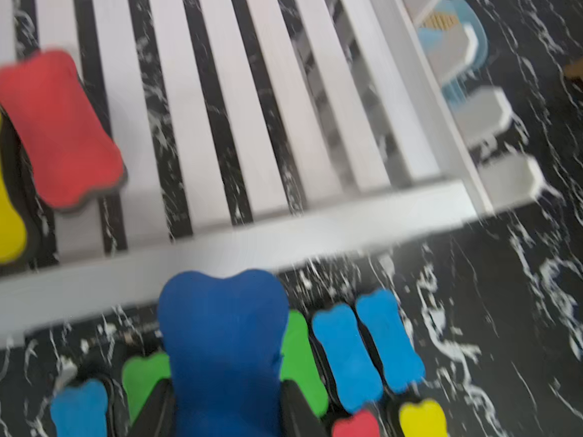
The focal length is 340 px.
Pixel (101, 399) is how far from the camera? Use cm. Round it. 22 cm
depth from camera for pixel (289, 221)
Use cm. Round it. 16 cm
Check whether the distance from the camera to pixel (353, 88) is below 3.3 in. no
